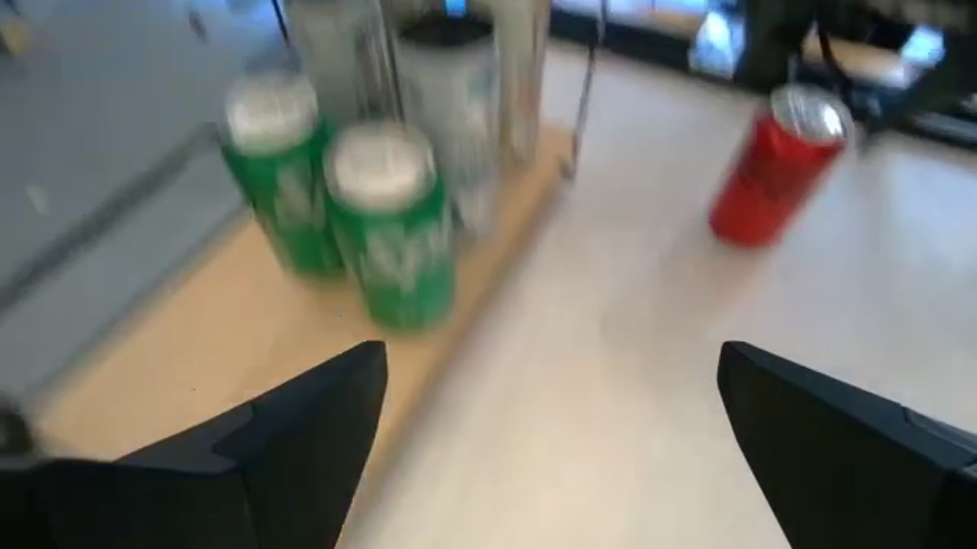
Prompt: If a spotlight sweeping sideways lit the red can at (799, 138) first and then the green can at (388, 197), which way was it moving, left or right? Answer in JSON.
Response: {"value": "left"}

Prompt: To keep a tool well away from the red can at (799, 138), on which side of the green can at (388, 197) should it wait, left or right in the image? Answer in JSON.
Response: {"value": "left"}

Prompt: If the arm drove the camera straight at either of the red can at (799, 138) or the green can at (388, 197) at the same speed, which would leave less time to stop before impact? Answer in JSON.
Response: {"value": "the green can"}

